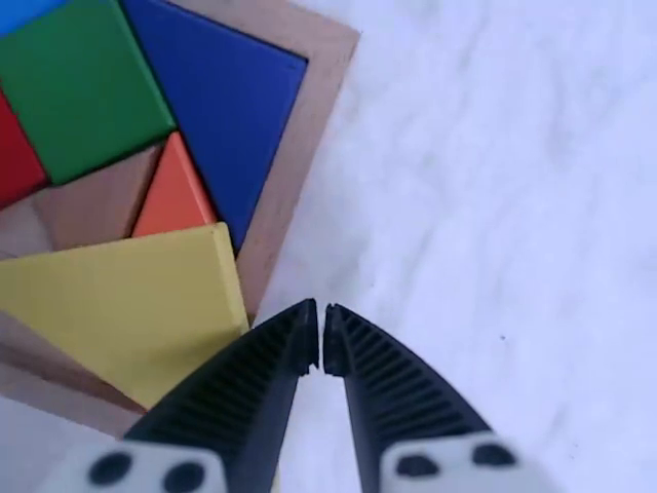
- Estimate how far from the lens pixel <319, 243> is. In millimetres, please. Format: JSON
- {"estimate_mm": 125}
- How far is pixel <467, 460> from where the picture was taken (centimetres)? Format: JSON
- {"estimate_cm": 7.6}
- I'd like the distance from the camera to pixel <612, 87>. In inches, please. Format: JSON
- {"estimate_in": 4.6}
